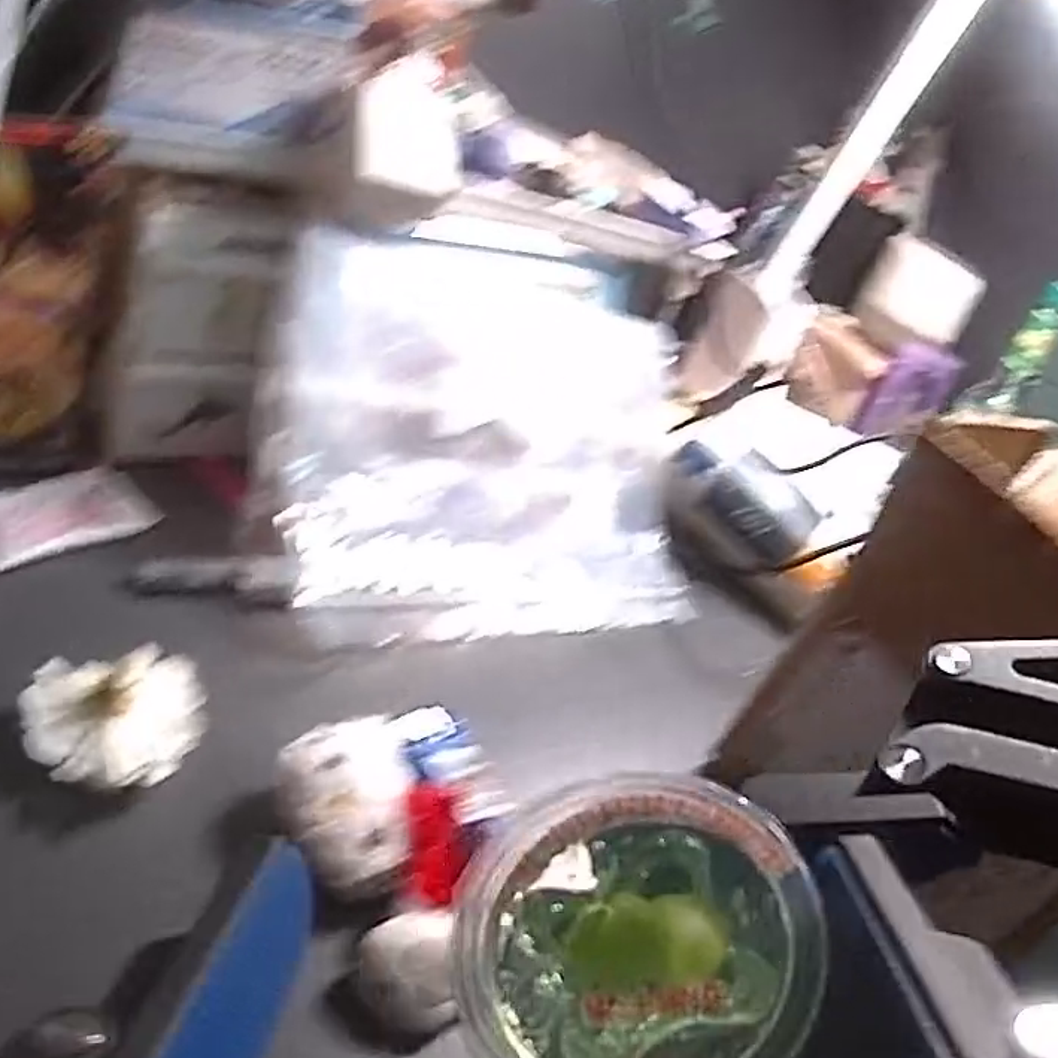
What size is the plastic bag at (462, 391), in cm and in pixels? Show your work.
Real size ≈ 18.0 cm
Edges: (453, 246), (478, 635)
Apparent size = √((478 − 453)² + (635 − 246)²) = 390 px
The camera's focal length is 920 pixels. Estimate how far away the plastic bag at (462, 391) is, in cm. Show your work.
Distance = focal length × real size / apparent size = 920 × 18.0 / 390 = 42.5 cm
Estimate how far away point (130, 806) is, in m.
0.27
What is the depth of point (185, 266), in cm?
34.9
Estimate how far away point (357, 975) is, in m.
0.26
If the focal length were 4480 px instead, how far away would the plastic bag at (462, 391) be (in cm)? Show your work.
Distance = focal length × real size / apparent size = 4480 × 18.0 / 390 = 206.8 cm
